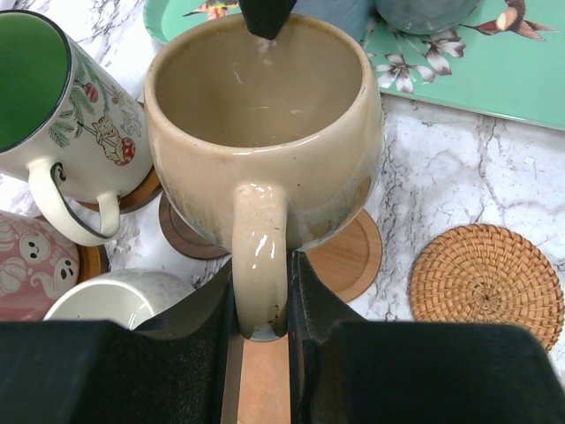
How far does the tan cup at column 266, row 132 sit from the point at column 356, row 68, in cm?
Answer: 6.5
Find the depth of the tan cup at column 266, row 132. [cm]
Answer: 18.7
Is the point at column 143, row 313 nearer to the camera than the point at column 374, row 34, or the other way round?
Answer: point at column 143, row 313
Tell me the distance from the viewpoint to the point at column 245, row 264. [cm]
Answer: 10.1
Would you say the point at column 73, row 48 or the point at column 171, row 258 is farther from the camera?
Answer: point at column 171, row 258
i need the depth for the point at column 254, row 350
[cm]
Answer: 4.3
